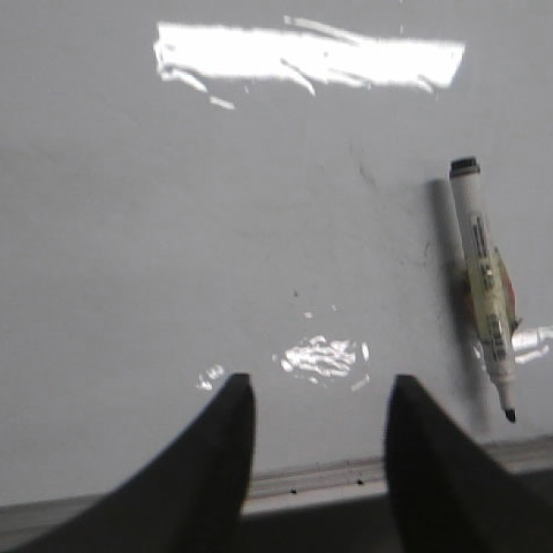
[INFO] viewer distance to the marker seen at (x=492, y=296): 281mm
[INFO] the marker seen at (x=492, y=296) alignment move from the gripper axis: Right by 85mm, down by 47mm
